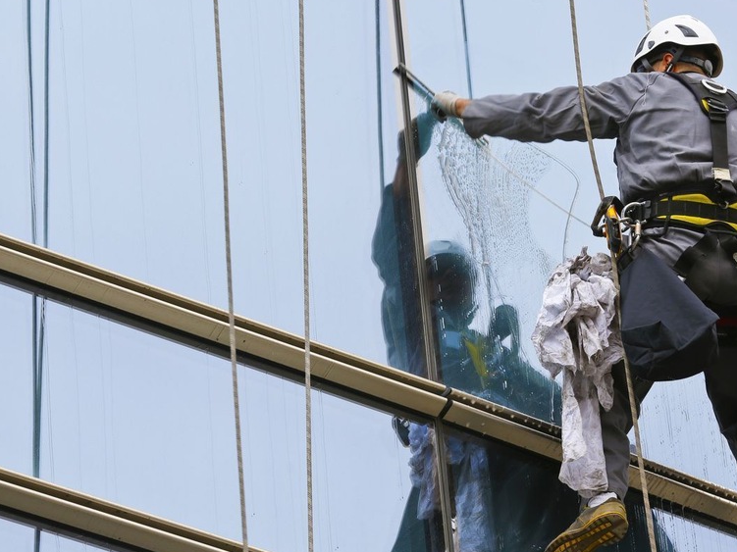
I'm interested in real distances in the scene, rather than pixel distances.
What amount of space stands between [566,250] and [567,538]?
6.60 feet

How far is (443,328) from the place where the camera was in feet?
60.6

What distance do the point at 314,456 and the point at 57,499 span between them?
1180 millimetres

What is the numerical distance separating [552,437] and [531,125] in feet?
4.14

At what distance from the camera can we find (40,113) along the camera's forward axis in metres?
18.3

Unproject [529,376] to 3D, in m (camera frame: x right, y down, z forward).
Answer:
(0.57, 0.36, 18.52)

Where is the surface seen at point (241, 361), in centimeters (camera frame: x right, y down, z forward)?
(-44, 30, 1806)

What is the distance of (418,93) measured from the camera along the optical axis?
19.2 meters

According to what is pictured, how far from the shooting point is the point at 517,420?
59.8 ft

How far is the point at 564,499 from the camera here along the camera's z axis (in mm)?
18329

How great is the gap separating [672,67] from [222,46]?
75.3 inches

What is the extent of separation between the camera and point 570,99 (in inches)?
691

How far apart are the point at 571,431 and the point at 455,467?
0.86 m

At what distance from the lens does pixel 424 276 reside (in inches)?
734

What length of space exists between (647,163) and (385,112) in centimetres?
198

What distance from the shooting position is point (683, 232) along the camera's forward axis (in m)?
17.2

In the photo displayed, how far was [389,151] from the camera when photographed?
19.0 metres

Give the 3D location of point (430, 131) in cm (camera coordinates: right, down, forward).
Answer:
(23, -53, 1909)
